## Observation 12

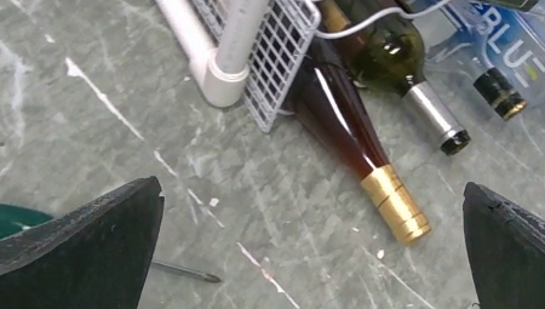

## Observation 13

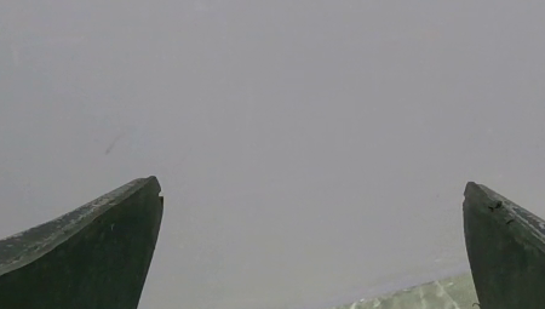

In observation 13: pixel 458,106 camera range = 0.416 meters
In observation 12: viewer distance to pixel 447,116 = 0.452 meters
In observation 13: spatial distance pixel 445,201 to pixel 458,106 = 0.098 meters
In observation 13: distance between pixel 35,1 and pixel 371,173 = 0.275 meters
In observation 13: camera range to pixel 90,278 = 0.113 meters
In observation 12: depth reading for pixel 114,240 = 0.124 meters
